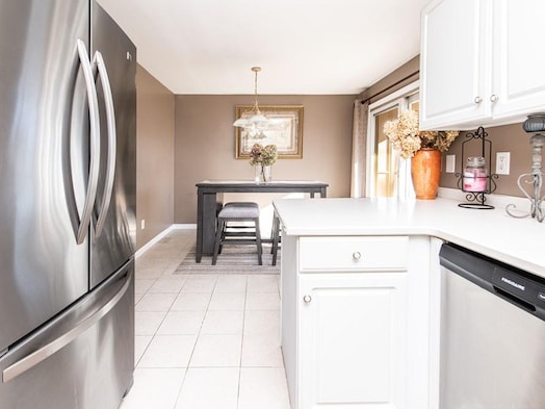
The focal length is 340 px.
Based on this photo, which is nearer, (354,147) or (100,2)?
(100,2)

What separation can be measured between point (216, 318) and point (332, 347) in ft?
4.49

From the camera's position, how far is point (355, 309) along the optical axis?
1.25 metres

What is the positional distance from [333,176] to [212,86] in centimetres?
240

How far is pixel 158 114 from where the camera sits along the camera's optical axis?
487cm

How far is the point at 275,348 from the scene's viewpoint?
203cm

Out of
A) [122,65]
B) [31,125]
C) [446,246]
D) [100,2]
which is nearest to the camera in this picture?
[31,125]

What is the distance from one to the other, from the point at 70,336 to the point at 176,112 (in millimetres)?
5181

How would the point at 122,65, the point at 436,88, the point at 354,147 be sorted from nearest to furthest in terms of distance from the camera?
the point at 122,65
the point at 436,88
the point at 354,147

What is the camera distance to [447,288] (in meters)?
1.14

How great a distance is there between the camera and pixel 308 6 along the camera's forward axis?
2523mm

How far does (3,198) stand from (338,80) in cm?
451

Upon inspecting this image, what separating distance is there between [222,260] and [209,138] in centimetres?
254

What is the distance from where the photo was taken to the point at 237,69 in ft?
13.9

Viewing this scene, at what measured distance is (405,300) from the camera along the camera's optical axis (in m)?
1.24

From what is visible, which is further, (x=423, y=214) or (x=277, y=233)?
(x=277, y=233)

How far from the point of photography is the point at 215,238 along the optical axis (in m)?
3.80

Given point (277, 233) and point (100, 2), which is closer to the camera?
point (100, 2)

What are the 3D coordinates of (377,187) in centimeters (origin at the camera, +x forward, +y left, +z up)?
(498, -156, 25)

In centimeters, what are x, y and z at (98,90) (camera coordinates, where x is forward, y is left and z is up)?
(119, 58, 39)

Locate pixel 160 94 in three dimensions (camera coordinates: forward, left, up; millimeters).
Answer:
(4965, 1585, 1576)

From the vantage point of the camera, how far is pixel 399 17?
2638mm

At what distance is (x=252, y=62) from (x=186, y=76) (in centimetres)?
112
